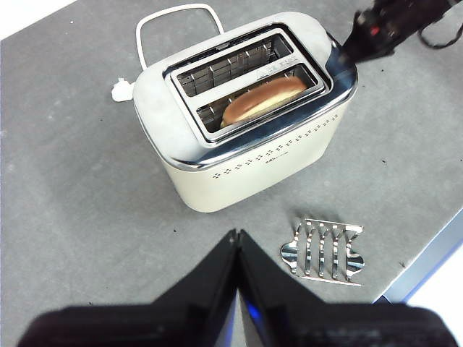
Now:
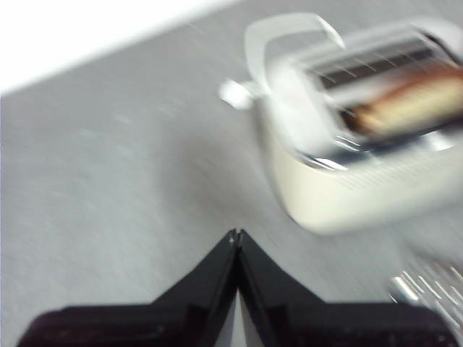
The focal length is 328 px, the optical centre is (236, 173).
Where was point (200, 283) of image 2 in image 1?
on the gripper
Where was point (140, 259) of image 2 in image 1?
[47, 275]
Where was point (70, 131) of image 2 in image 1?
out of view
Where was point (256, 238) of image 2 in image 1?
[160, 231]
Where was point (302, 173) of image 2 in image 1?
[176, 173]
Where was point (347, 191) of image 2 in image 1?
[222, 180]
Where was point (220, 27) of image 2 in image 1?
[94, 15]
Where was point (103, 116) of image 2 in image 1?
out of view
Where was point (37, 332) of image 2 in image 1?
on the gripper
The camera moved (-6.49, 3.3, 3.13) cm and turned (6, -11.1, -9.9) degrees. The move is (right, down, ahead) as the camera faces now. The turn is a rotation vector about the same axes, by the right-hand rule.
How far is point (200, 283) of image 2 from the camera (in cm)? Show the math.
Match in image 1: it moves with the camera, so can't triangulate
Depth ≈ 8.8 cm
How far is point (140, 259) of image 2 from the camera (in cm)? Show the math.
Match in image 1: (47, 275)
Lens distortion: small
Corrected for the turn = (47, 275) rotated by (-6, 11.1, 9.9) degrees = (103, 275)
Shift in x = 103 − 140 = -37 px
Pixels from centre = 103 − 236 = -133 px
Depth = (focal length × move right − pixels from centre × move ahead) / shift = (328 × (-6.49) − (-133) × 3.13) / (-37) = (-2128.72 − (-416.29)) / (-37) = -1712.43 / (-37) = 46.3 cm
